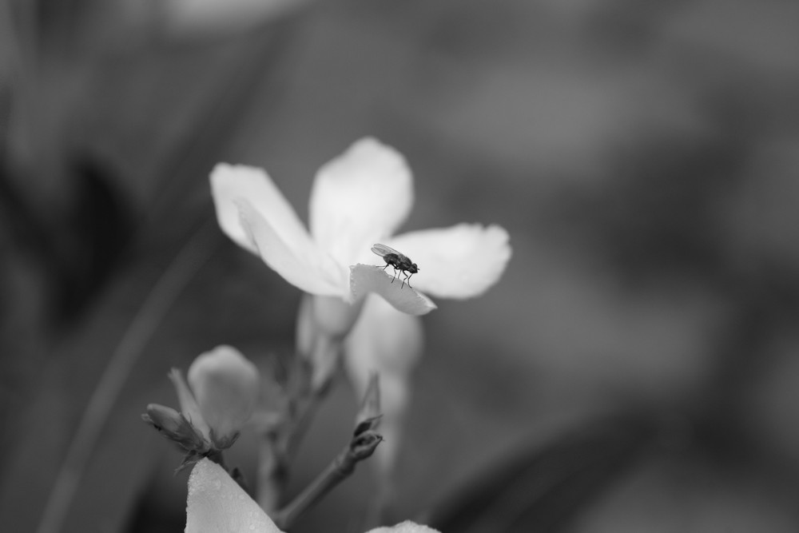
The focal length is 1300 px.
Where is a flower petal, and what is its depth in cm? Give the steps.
Pixel: (359, 200)
Edge pixels: (327, 251), (391, 149)
Size in the image = √((391 - 327)² + (251 - 149)²) = 120 px
Physical size ≈ 1.7 cm
Distance = focal length · physical size / size in the image = 1300 · 1.7 / 120 = 18.4 cm
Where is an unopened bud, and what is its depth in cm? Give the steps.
Pixel: (224, 391)
Edge pixels: (220, 346), (228, 445)
Size in the image = √((228 - 220)² + (445 - 346)²) = 99 px
Physical size ≈ 1.3 cm
Distance = focal length · physical size / size in the image = 1300 · 1.3 / 99 = 17.1 cm
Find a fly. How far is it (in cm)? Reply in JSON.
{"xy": [396, 263], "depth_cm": 16.7}
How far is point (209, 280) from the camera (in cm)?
22.0
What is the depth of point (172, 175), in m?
0.26
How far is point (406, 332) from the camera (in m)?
0.20
